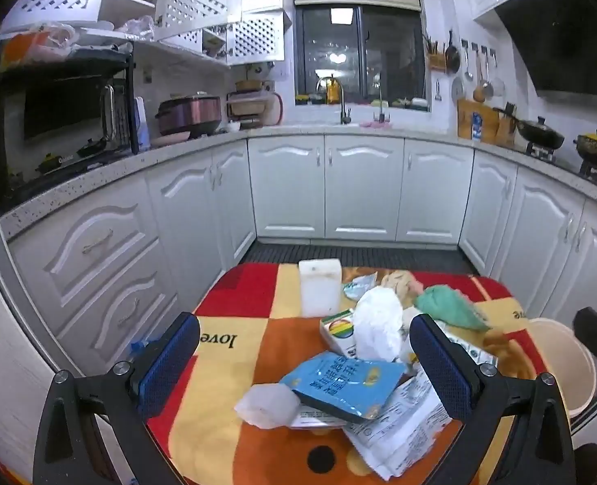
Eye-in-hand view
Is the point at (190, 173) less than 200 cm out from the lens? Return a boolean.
true
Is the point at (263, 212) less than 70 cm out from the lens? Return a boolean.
false
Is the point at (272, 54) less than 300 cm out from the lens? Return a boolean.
true
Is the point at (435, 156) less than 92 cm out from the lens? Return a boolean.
false
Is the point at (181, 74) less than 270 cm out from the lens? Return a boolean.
true
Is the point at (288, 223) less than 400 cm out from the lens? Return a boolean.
true
